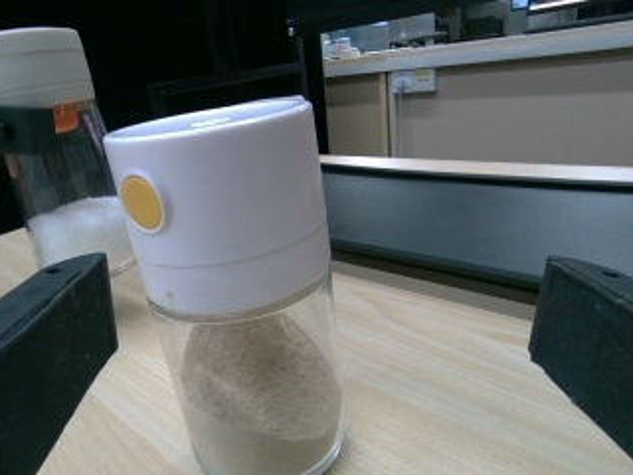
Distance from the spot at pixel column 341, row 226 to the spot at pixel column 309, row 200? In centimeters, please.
Around 25.8 centimeters.
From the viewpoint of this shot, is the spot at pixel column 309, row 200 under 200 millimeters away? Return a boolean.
True
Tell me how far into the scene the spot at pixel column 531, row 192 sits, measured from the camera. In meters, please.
Around 0.404 meters.
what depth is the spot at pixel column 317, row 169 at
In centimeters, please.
Around 12.2 centimeters.
